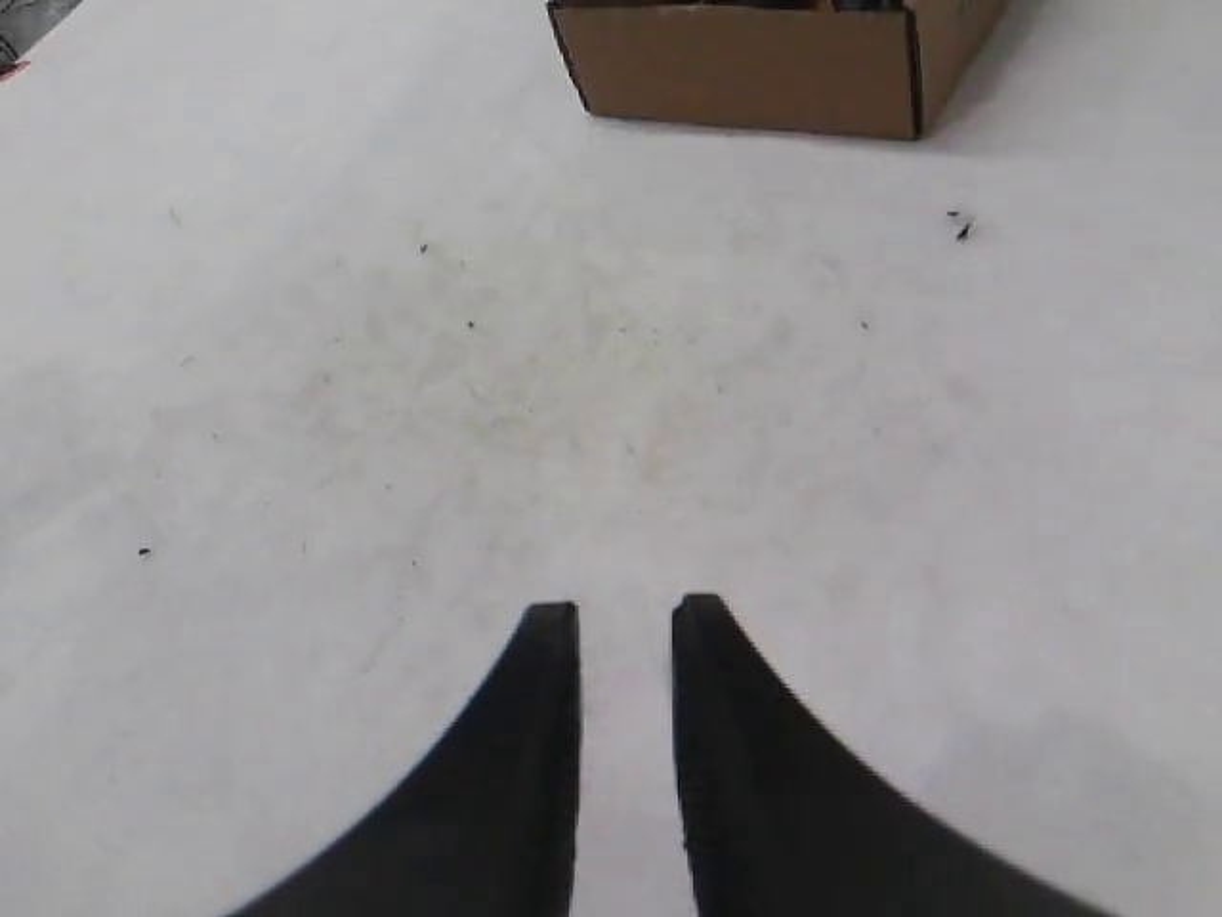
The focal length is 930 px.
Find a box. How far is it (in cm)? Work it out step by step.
Location: (816, 67)
Edge pixels: (569, 69), (965, 69)
Apparent size = 965 - 569 = 396 px
True size ~ 13.8 cm
Depth = focal length * true size / apparent size = 930 * 13.8 / 396 = 32.4 cm
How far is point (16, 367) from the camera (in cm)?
39.7
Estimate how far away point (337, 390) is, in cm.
32.0
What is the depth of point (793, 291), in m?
0.280
